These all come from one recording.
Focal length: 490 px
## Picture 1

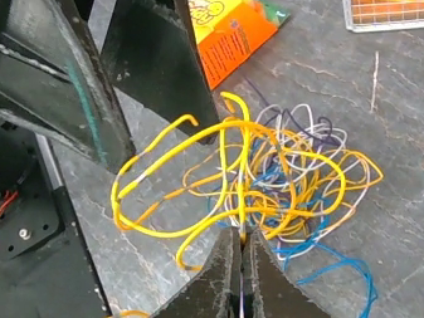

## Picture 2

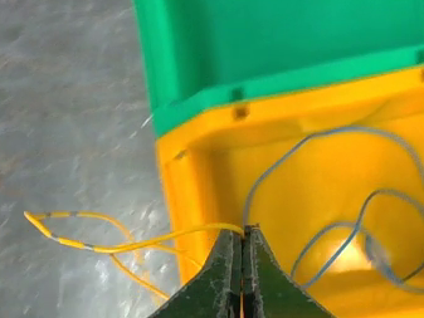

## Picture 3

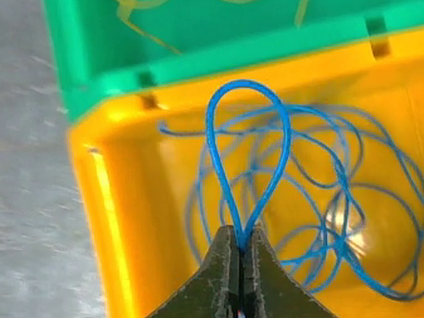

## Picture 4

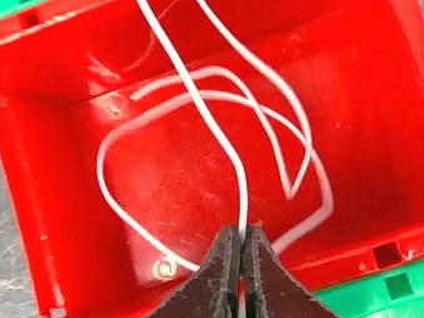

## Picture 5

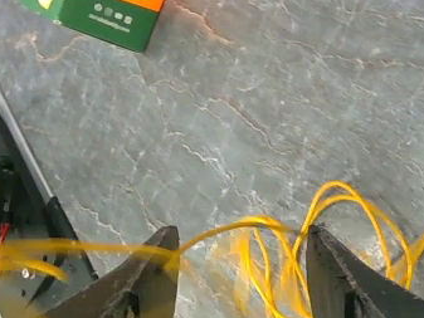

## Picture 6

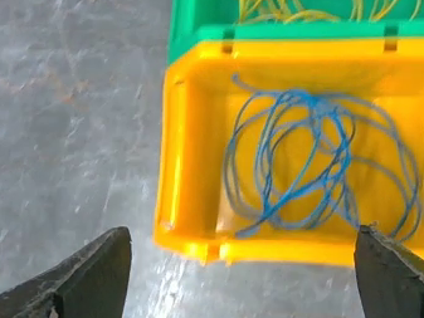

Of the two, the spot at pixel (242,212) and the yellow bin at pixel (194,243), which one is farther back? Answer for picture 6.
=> The spot at pixel (242,212).
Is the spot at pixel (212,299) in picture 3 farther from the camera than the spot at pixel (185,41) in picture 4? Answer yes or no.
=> No.
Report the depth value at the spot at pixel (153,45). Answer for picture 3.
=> 26.8 centimetres.
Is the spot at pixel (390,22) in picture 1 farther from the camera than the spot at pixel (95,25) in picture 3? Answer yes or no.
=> Yes.
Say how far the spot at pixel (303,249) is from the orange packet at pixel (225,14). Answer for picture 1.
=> 22.4 centimetres.
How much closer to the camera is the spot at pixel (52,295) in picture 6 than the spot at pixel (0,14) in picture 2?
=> 25.7 centimetres.
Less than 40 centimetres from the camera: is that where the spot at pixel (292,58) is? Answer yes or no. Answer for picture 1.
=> No.
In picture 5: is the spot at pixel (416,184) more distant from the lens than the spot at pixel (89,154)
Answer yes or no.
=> No.
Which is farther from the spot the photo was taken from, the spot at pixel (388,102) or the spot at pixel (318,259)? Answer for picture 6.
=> The spot at pixel (388,102).
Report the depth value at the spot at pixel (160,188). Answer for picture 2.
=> 31.9 centimetres.
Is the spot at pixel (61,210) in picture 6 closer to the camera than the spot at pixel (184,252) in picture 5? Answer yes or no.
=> No.
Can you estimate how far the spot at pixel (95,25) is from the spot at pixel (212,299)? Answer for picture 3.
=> 18.5 centimetres.
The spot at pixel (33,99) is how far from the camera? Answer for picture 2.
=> 34.2 centimetres.
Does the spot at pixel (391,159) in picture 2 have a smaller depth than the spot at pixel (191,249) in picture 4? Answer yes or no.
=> No.
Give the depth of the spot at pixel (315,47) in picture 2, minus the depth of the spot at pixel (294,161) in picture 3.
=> 5.8 centimetres.
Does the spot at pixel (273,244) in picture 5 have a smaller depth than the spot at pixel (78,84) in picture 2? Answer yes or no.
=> Yes.
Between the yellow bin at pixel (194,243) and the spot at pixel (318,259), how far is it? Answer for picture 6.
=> 6.8 centimetres.
